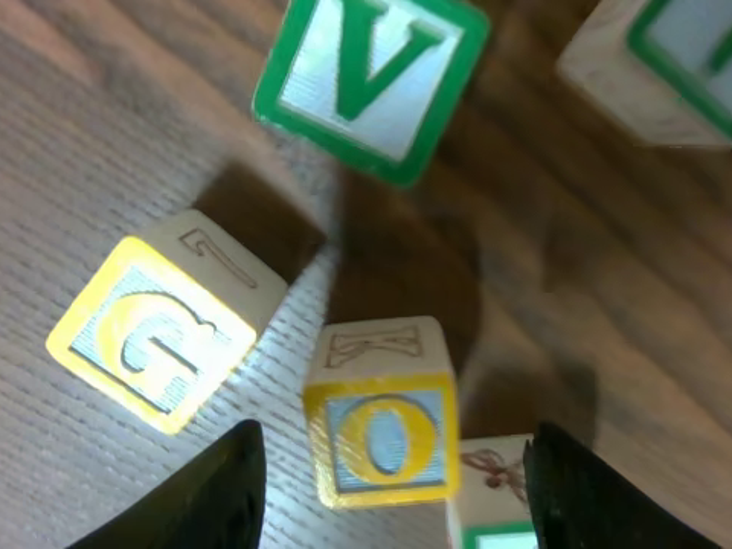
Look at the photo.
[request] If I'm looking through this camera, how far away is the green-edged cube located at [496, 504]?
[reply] That's 11.4 centimetres.
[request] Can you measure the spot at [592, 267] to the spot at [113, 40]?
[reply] approx 12.0 centimetres
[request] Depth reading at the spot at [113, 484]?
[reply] Approximately 13.9 centimetres.
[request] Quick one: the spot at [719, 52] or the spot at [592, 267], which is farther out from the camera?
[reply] Probably the spot at [592, 267].
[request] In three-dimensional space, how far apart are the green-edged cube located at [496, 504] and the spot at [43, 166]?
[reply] Roughly 13.0 centimetres.
